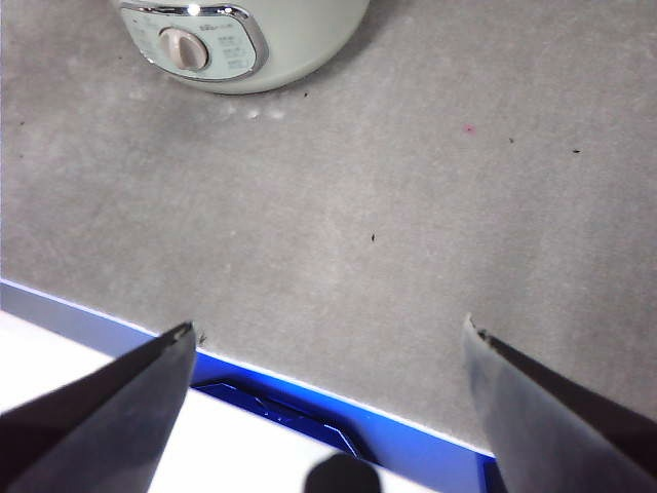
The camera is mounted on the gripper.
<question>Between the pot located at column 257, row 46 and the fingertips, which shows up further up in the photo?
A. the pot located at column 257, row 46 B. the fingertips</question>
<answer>A. the pot located at column 257, row 46</answer>
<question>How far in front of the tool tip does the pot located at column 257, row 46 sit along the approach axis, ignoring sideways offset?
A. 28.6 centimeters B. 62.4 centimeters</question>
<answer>A. 28.6 centimeters</answer>
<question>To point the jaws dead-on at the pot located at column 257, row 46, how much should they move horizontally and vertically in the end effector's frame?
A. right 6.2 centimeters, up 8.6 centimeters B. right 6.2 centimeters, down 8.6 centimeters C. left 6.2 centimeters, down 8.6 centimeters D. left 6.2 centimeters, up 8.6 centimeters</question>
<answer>D. left 6.2 centimeters, up 8.6 centimeters</answer>
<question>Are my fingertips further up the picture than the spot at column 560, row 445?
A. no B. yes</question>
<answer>B. yes</answer>
